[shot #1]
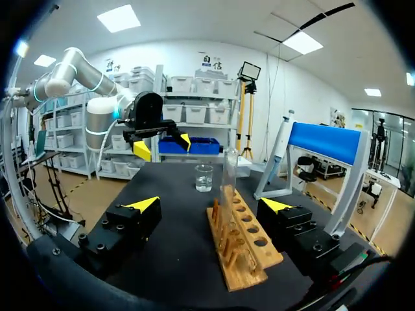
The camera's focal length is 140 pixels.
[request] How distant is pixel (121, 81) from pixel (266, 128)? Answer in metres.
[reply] That's roughly 2.71 metres.
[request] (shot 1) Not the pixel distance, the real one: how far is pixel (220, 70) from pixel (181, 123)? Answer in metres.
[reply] About 1.32 metres, straight-line.
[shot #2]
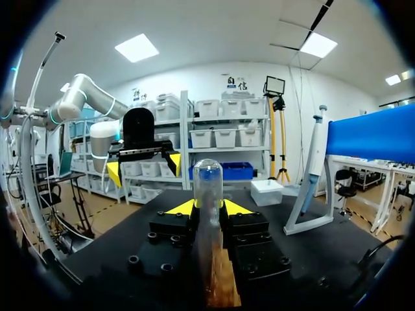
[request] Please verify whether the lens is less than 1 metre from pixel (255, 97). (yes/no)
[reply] No
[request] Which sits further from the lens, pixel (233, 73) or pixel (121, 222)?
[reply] Pixel (233, 73) is more distant.
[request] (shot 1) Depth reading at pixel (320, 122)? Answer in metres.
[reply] It's 2.78 metres away.
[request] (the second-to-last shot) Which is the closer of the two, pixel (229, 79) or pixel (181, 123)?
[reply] Pixel (181, 123), I think.
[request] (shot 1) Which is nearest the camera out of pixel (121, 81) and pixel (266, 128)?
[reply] Looks like pixel (121, 81).
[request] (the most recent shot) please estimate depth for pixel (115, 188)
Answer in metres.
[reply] 1.98 metres from the camera.
